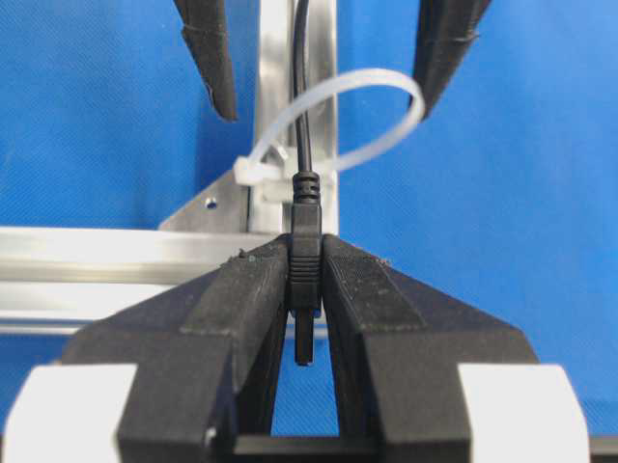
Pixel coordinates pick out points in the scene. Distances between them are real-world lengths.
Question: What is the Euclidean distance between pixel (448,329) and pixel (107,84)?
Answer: That's roughly 20.9 cm.

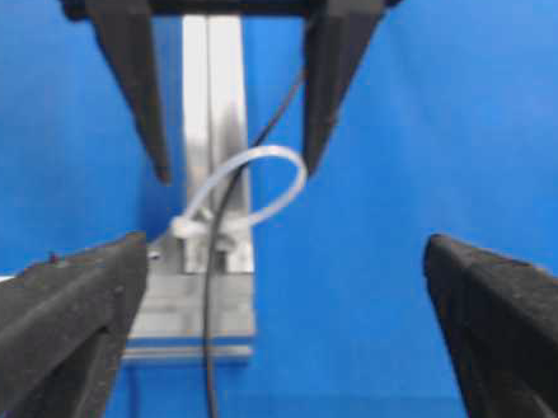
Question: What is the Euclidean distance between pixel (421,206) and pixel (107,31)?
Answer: That's roughly 21.1 cm.

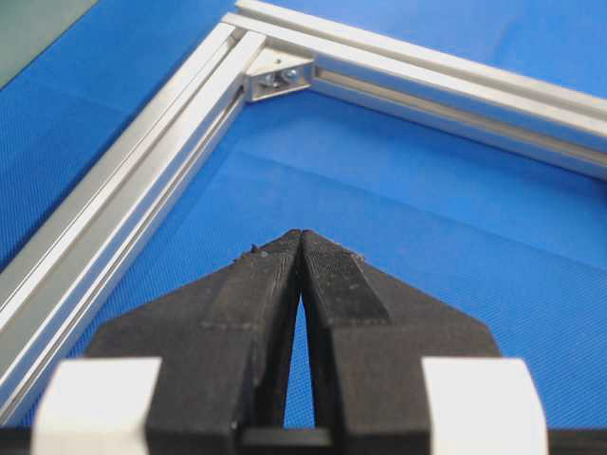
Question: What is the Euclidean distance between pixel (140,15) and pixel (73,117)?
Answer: That's roughly 9.0 cm.

